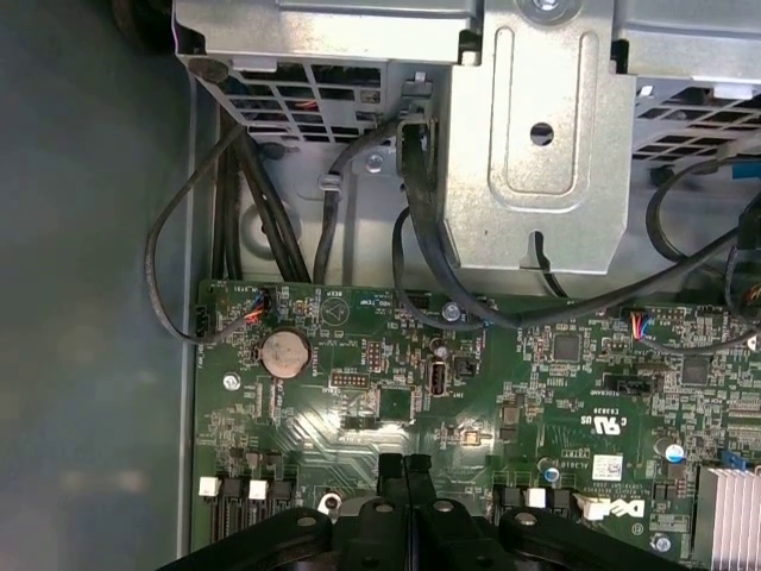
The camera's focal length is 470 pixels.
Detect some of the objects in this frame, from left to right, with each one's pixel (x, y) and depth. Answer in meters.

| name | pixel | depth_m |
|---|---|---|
| silver screw | [231, 382] | 0.205 |
| black cable | [232, 183] | 0.217 |
| black cable | [255, 171] | 0.207 |
| black cable | [278, 249] | 0.214 |
| green circuit board | [299, 406] | 0.207 |
| silver screw | [375, 162] | 0.214 |
| black cable | [388, 130] | 0.173 |
| black cable | [400, 289] | 0.200 |
| black cable | [419, 192] | 0.135 |
| silver screw | [451, 312] | 0.204 |
| silver screw | [526, 519] | 0.107 |
| silver metal bracket | [536, 130] | 0.123 |
| black cable | [549, 278] | 0.209 |
| silver screw | [661, 543] | 0.209 |
| silver heat sink | [728, 516] | 0.200 |
| black cable | [733, 258] | 0.196 |

